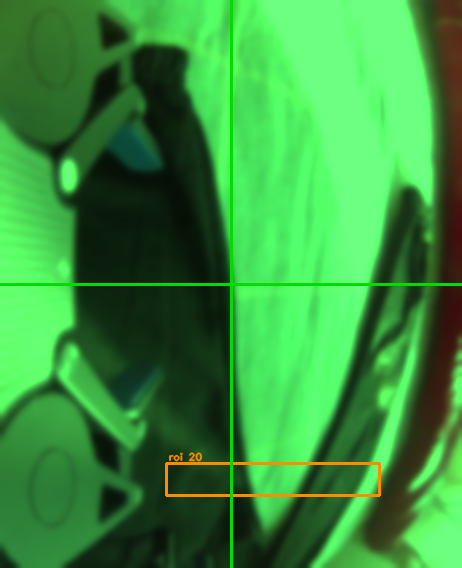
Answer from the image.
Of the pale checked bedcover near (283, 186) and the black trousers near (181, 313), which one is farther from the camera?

pale checked bedcover

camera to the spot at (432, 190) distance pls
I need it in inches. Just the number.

18.8

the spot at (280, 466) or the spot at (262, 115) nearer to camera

spot at (262, 115)

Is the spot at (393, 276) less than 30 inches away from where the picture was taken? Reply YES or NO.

YES.

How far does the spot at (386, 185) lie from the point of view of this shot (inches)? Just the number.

13.5

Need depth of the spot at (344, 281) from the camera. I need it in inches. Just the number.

12.1

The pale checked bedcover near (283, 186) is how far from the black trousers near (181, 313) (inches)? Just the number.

4.8

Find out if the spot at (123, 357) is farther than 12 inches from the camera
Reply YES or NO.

NO.

